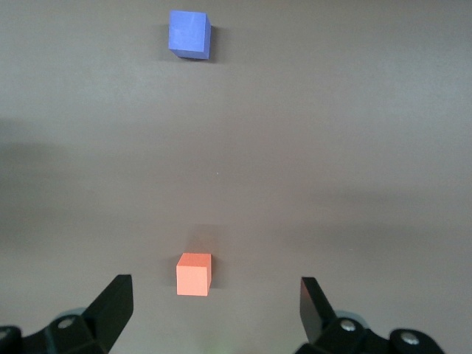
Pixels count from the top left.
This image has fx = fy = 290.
### Assuming the blue block located at <189, 27> stays put, should the orange block located at <194, 265> be carried down or up in the picture to reach it?
Up.

### The blue block located at <189, 27> right of hand? Answer yes or no.
No.

### OK, so which way does the orange block located at <194, 265> need to be slid to line up with the gripper, left or right in this view?
Right.

